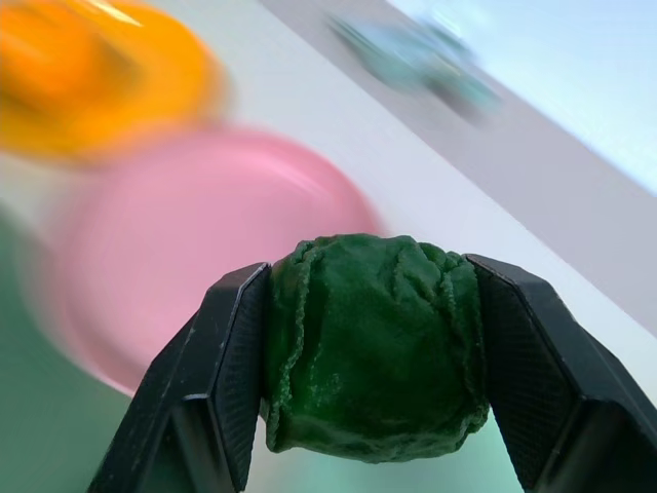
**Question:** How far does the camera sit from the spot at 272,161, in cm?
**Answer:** 31.3 centimeters

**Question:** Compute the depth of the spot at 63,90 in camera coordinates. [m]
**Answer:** 0.280 meters

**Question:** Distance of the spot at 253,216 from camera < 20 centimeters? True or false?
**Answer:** False

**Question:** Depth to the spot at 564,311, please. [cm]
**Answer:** 7.0 centimeters

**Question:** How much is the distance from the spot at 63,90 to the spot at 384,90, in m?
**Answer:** 0.300 meters

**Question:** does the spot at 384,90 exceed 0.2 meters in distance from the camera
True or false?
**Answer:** True

